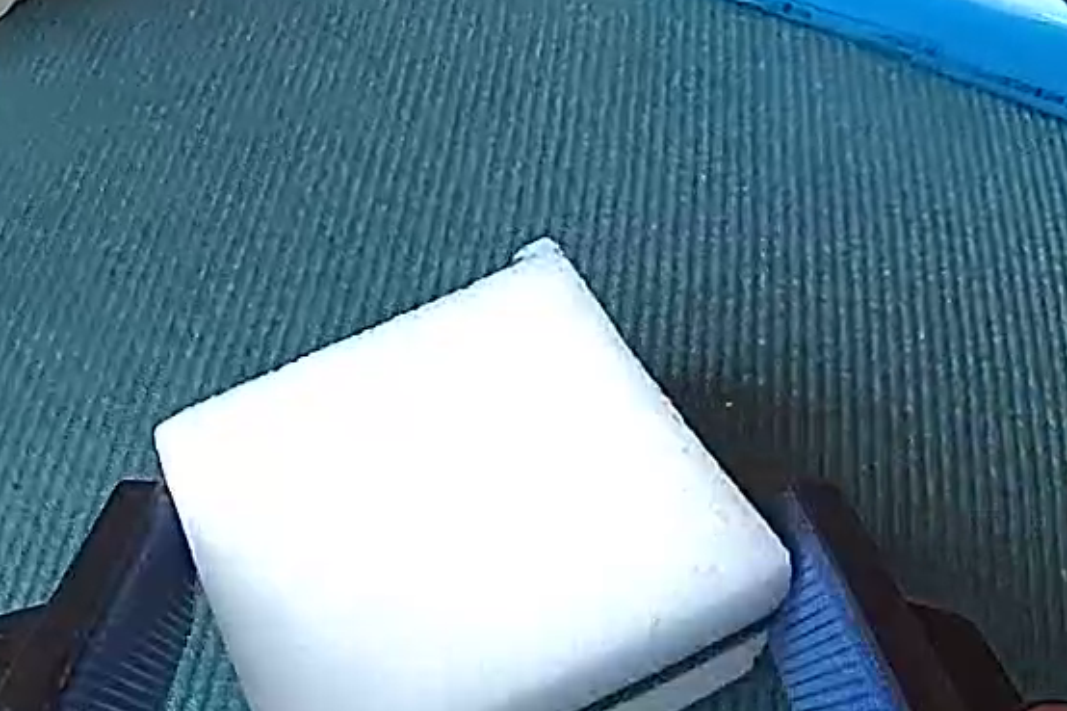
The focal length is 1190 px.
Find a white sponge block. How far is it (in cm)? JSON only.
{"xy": [459, 536], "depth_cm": 10.7}
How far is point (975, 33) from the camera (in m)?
0.17
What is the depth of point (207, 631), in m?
0.13
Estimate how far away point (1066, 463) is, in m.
0.14
